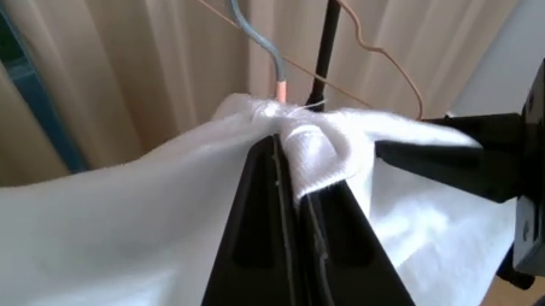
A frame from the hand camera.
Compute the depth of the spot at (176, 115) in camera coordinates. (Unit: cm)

Depth: 87.8 centimetres.

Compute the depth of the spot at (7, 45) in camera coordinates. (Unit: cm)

Depth: 58.3 centimetres.

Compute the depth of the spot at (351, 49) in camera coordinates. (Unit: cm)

Depth: 104.1 centimetres.

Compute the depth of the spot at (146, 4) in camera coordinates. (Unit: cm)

Depth: 63.6 centimetres.

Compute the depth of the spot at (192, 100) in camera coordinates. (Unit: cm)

Depth: 91.2 centimetres.

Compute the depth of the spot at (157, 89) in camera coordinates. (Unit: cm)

Depth: 81.5 centimetres.

